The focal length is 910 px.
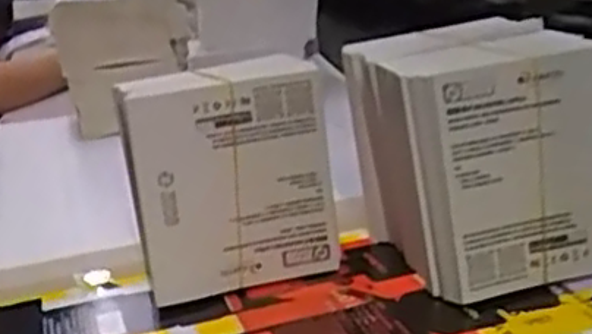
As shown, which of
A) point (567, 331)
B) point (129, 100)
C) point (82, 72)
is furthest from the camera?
point (82, 72)

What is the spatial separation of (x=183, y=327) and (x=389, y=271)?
5.11 inches

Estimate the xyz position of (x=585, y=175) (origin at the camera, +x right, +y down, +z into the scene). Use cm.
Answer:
(15.0, 0.4, 48.1)

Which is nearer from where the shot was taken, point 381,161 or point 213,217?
point 213,217

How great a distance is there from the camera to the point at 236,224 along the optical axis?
53.2 centimetres

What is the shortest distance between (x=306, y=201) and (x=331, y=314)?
0.075 m

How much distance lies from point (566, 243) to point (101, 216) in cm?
62.0

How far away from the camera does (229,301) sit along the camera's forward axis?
53.4 centimetres

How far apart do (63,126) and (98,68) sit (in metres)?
0.115

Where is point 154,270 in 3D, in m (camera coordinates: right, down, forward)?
(-0.085, 0.062, 0.542)

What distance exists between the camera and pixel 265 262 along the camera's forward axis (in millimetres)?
546

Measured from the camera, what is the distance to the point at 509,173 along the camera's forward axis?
48.0 cm

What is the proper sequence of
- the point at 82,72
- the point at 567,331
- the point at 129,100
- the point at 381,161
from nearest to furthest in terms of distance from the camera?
the point at 567,331 → the point at 129,100 → the point at 381,161 → the point at 82,72

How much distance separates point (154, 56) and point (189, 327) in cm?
50.1

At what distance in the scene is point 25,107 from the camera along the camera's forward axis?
116.5cm

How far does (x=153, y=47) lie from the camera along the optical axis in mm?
952

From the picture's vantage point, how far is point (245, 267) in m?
0.543

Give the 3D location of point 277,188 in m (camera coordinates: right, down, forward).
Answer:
(-0.011, 0.013, 0.540)

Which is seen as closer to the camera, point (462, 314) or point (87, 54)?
point (462, 314)

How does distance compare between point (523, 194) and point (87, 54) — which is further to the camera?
point (87, 54)

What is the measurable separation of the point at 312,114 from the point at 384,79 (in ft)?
0.151

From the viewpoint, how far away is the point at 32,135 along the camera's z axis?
1.083 metres

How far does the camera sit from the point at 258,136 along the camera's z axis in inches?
21.09
